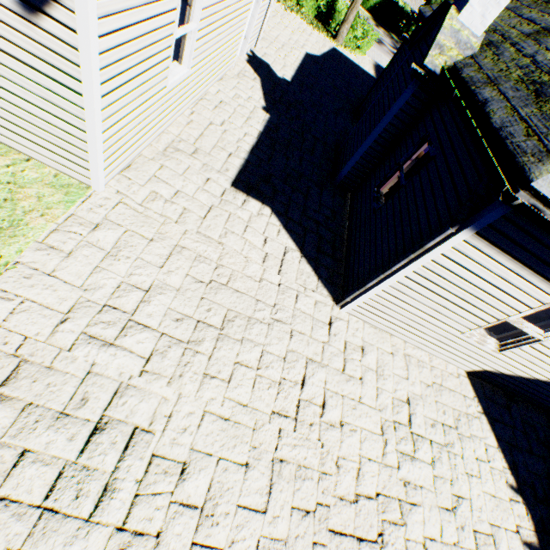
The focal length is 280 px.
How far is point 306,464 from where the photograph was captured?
3.82 metres

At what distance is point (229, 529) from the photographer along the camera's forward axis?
3.11 m

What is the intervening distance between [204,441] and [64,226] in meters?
3.56

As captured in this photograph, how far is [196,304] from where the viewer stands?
4.27 meters

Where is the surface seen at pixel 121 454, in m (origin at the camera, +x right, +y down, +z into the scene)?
(-1.69, 1.97, 3.03)

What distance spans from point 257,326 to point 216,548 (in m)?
2.65

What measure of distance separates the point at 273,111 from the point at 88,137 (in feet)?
20.7

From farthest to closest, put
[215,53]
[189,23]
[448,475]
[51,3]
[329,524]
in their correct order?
[215,53] > [189,23] > [448,475] > [329,524] > [51,3]

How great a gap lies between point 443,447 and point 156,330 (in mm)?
5393

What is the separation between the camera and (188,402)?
3562 millimetres

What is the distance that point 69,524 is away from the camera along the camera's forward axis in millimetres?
2613

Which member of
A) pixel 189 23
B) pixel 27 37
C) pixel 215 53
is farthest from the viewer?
pixel 215 53

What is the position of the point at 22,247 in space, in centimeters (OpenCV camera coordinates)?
(-332, -37, 362)

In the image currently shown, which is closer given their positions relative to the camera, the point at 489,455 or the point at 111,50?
the point at 111,50

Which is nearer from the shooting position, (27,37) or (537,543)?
(27,37)

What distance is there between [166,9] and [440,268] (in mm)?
5464

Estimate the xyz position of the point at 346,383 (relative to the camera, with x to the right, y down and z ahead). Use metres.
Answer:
(1.25, 1.89, 4.77)

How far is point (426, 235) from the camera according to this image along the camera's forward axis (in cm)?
421

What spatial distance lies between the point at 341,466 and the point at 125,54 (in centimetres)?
633

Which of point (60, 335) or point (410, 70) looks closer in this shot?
point (60, 335)

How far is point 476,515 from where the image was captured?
4609 millimetres

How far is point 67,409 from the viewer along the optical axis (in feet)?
9.89

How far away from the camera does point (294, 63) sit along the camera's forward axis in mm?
11469
